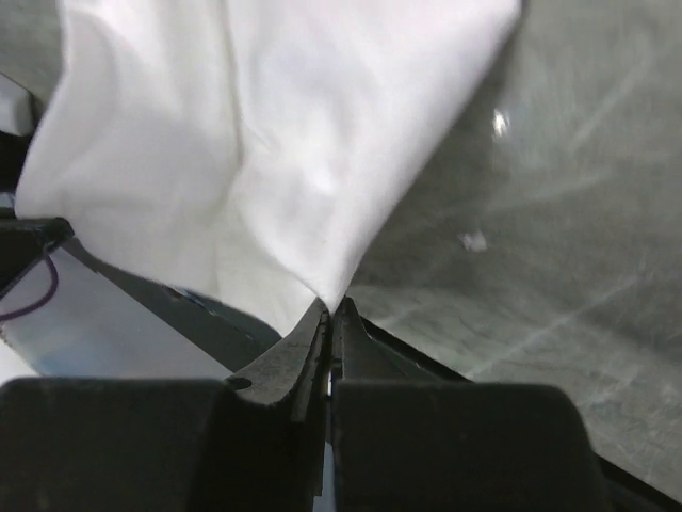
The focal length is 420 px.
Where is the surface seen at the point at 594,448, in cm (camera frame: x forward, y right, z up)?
(18.4, 10.9, -8.7)

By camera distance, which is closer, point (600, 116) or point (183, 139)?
point (600, 116)

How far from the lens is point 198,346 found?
13.79 inches

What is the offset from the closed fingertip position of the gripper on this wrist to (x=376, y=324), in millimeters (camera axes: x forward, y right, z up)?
(80, 20, -20)

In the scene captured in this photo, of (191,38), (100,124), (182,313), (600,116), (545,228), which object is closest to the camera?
(600,116)

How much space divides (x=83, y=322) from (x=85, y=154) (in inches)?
13.61

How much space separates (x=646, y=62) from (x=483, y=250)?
0.270 ft

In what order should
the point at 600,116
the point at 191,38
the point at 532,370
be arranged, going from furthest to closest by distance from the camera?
the point at 191,38, the point at 532,370, the point at 600,116

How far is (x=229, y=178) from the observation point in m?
0.22

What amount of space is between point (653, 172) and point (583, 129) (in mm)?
25

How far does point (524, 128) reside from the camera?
147 millimetres

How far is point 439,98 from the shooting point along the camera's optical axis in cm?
15.1

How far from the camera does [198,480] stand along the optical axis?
0.101 feet

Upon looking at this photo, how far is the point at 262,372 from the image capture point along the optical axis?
8.1cm

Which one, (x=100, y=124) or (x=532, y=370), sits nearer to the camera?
(x=532, y=370)

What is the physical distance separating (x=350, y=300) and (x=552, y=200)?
3.24 inches

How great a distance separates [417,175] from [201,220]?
5.06 inches

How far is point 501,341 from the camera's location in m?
0.19

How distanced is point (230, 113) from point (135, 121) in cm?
6.0

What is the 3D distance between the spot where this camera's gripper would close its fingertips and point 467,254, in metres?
0.07

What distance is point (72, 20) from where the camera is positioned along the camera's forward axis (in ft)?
0.73

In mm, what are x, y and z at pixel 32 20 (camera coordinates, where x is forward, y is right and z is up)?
(294, -225, 165)

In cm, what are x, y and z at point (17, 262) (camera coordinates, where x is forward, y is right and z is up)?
(22.7, -18.2, -0.5)

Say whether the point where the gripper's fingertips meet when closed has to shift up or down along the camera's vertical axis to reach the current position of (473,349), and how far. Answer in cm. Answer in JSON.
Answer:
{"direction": "down", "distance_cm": 2.7}

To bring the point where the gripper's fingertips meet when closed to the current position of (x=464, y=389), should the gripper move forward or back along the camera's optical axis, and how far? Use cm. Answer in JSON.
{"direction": "back", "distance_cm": 11.6}

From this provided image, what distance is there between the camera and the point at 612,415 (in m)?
0.17
